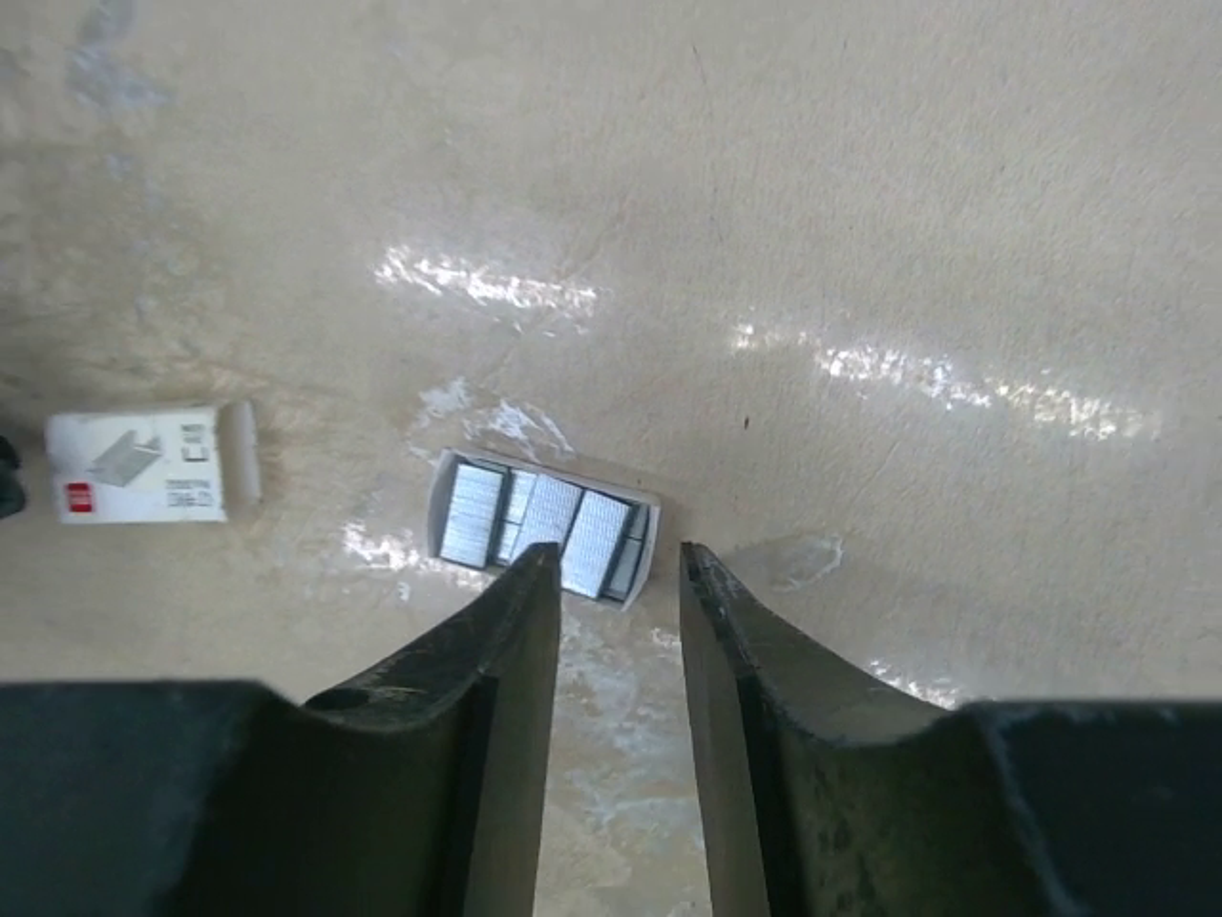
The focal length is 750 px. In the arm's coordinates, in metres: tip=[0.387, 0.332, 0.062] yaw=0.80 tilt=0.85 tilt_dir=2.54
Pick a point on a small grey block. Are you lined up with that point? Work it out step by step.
Small grey block: at (600, 520)
Where the gripper would land if lowered straight down: (648, 535)
Offset right in the picture: about -0.012 m
Offset up in the picture: about 0.004 m
Picture right, in the arm's axes = (cos(yaw), sin(yaw)) = (cos(0.80), sin(0.80)) = (0.697, 0.717)
Picture up, in the arm's axes = (-sin(yaw), cos(yaw)) = (-0.717, 0.697)
Move = offset right * picture right + offset up * picture up = -0.012 * (0.697, 0.717) + 0.004 * (-0.717, 0.697) = (-0.011, -0.006) m
Target = tip + move = (0.387, 0.332) + (-0.011, -0.006) = (0.376, 0.326) m
Distance to move = sqrt((-0.011)^2 + (-0.006)^2) = 0.013 m
Lined up (within 0.02 m)? 0.013 < 0.02, so yes
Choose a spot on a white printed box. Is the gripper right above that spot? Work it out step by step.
White printed box: at (180, 463)
Where the gripper would land if lowered straight down: (648, 535)
Offset right in the picture: about -0.126 m
Offset up in the picture: about 0.017 m
Picture right, in the arm's axes = (cos(yaw), sin(yaw)) = (cos(0.80), sin(0.80)) = (0.697, 0.717)
Picture up, in the arm's axes = (-sin(yaw), cos(yaw)) = (-0.717, 0.697)
Move = offset right * picture right + offset up * picture up = -0.126 * (0.697, 0.717) + 0.017 * (-0.717, 0.697) = (-0.100, -0.078) m
Target = tip + move = (0.387, 0.332) + (-0.100, -0.078) = (0.287, 0.254) m
Distance to move = sqrt((-0.100)^2 + (-0.078)^2) = 0.127 m
Lined up (within 0.02 m)? 0.127 >= 0.02, so no
